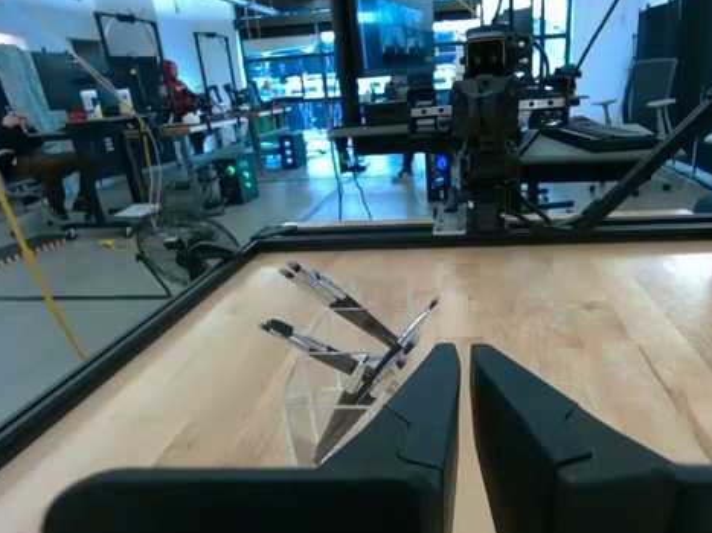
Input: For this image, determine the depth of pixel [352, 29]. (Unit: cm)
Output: ~112.1 centimeters.
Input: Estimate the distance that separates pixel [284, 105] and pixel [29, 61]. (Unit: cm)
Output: ~195.5 centimeters.
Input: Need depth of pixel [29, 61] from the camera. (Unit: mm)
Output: ~4192 millimeters.
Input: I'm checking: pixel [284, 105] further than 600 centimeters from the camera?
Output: Nope.
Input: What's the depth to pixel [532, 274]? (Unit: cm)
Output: ~61.9 centimeters.
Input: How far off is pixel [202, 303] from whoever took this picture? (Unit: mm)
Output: ~667 millimeters.
